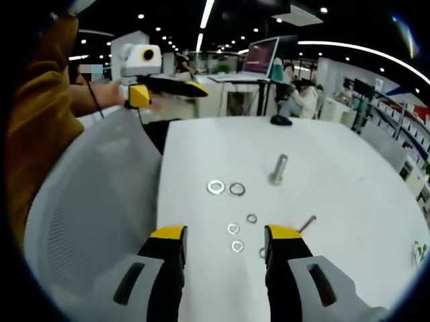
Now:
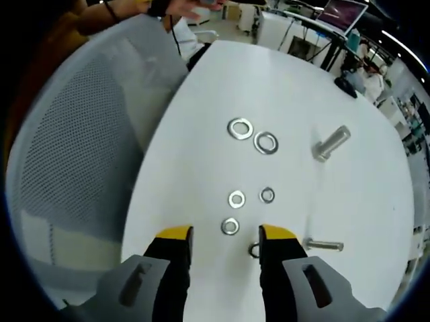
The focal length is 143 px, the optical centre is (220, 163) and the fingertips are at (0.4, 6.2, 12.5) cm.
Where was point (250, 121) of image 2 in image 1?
[220, 180]
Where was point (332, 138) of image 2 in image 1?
[278, 165]
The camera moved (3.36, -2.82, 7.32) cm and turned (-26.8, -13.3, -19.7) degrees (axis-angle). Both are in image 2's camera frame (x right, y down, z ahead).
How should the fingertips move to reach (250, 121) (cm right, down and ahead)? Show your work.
Match in image 1: (220, 180)
Lens distortion: too large to triangulate
Estimated depth ≈ 19.3 cm
Right of the camera ≈ 4.2 cm
Down from the camera ≈ -6.1 cm
Offset = (right, down, depth) − fingertips = (4.2, -6.1, 19.3) − (0.4, 6.2, 12.5) = (3.8, -12.3, 6.8) cm
Would the fingertips close on that exact spot? no
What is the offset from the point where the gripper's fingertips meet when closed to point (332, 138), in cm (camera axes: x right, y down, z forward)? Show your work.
Match in image 1: (278, 165)
Lens distortion: too large to triangulate
Estimated depth ≈ 14.0 cm
Right of the camera ≈ 14.4 cm
Down from the camera ≈ -3.3 cm
Offset = (right, down, depth) − fingertips = (14.4, -3.3, 14.0) − (0.4, 6.2, 12.5) = (14.0, -9.5, 1.5) cm
Would the fingertips close on that exact spot? no
